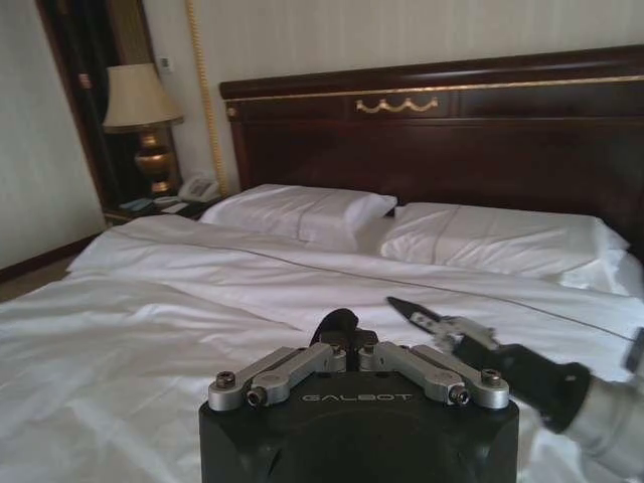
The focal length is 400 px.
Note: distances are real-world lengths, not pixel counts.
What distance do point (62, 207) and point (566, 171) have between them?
3.371m

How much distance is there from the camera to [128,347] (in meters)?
0.957

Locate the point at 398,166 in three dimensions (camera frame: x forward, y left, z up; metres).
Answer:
(1.722, -0.329, 0.348)

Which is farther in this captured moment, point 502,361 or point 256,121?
point 256,121

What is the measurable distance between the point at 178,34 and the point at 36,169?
164.2 centimetres

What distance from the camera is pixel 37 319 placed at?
113.8 cm

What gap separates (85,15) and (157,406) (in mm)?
3157

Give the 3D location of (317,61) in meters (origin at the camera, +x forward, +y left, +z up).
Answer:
(1.777, 0.025, 0.832)

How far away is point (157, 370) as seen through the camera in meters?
0.862

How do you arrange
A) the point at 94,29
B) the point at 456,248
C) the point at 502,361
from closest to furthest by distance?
the point at 502,361 → the point at 456,248 → the point at 94,29

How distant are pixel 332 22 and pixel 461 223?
1026 millimetres

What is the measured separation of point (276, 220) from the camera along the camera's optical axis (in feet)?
5.542

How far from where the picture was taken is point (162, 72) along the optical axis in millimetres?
2331

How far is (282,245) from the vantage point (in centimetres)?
121.6

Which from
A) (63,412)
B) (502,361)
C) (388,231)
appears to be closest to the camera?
(502,361)

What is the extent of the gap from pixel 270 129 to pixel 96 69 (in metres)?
1.872

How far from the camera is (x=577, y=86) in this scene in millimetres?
1277

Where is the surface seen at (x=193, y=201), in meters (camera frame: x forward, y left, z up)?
(2.149, 0.702, 0.244)

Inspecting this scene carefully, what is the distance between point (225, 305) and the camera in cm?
110.1

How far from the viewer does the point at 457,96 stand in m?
1.482

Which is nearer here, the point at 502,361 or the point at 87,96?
the point at 502,361

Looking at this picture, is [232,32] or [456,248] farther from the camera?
[232,32]

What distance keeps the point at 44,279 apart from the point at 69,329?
2.204 m
